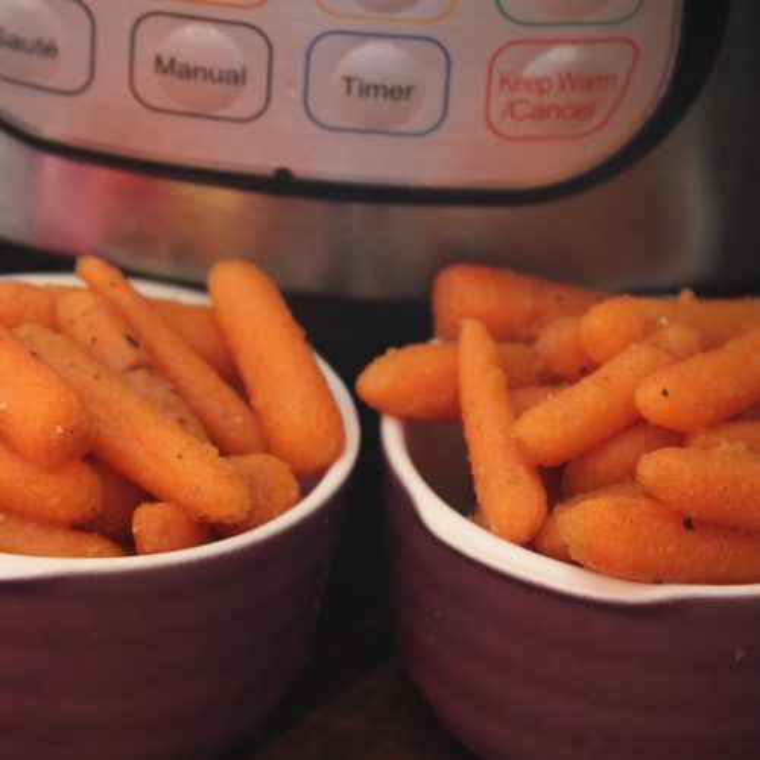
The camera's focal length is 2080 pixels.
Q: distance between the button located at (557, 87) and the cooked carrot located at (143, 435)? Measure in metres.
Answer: 0.093 metres.
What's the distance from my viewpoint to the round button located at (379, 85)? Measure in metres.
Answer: 0.350 metres.
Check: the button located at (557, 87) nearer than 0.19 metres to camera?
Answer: No.
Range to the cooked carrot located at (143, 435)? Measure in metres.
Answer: 0.323 metres.
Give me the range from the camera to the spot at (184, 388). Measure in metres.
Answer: 0.348 metres.
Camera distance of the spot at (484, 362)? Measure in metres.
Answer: 0.347 metres.
